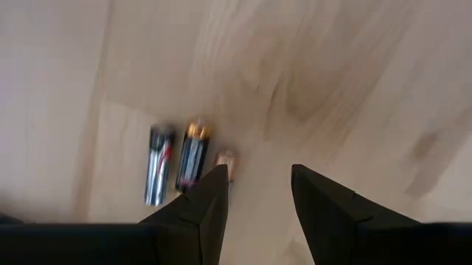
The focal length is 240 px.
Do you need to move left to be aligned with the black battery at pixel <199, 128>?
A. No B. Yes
B.
